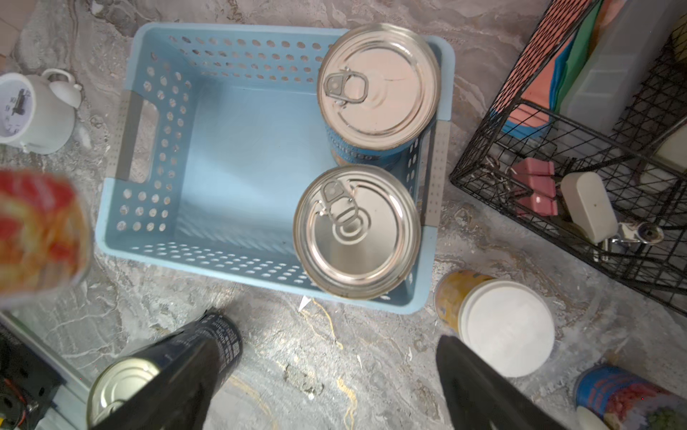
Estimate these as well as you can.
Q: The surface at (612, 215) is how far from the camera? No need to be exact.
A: The depth is 0.21 m.
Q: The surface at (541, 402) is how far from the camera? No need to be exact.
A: The depth is 0.24 m.
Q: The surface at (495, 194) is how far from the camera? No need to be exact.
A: The depth is 0.26 m.
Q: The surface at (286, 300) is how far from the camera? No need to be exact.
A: The depth is 0.28 m.
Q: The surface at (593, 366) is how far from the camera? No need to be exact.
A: The depth is 0.24 m.
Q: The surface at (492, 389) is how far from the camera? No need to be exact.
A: The depth is 0.07 m.
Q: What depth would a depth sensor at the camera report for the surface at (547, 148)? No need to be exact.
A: The surface at (547, 148) sits about 0.26 m away.
